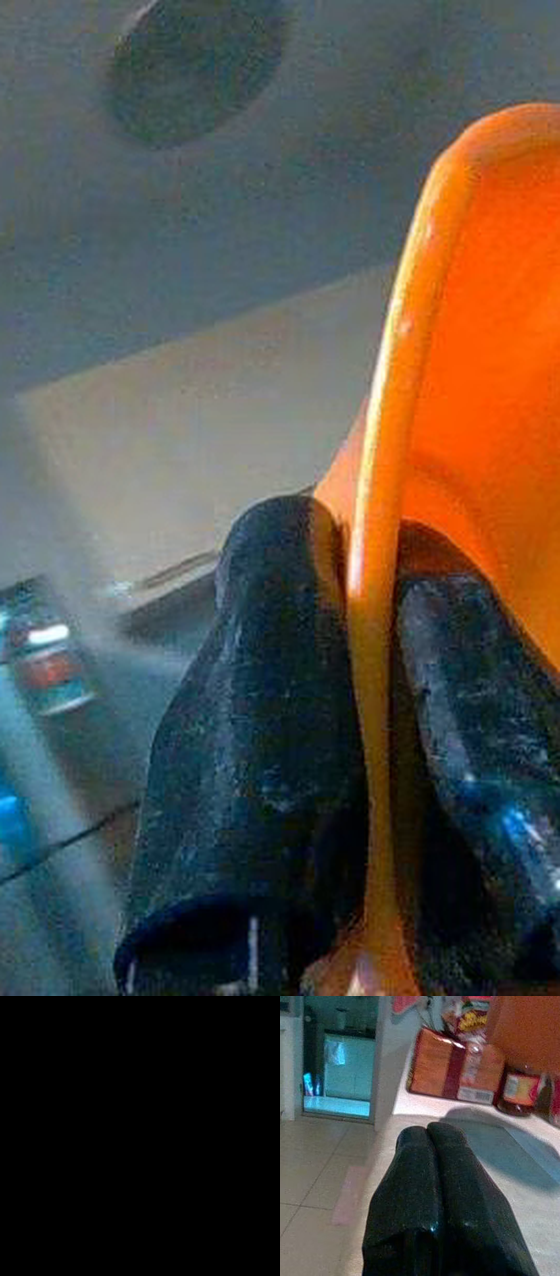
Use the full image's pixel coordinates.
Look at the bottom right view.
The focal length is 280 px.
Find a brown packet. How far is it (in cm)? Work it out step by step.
Location: (450, 1071)
Endpoints: (412, 1059), (500, 1074)
Apparent size = √((500 − 412)² + (1074 − 1059)²) = 89 px
True size ≈ 16.2 cm
Distance from the camera = focal length × true size ÷ apparent size = 280 × 16.2 ÷ 89 = 51.0 cm
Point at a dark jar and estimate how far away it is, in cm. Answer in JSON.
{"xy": [518, 1091], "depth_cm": 46.8}
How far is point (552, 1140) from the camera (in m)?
0.395
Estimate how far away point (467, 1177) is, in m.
0.065
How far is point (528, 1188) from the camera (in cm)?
26.0
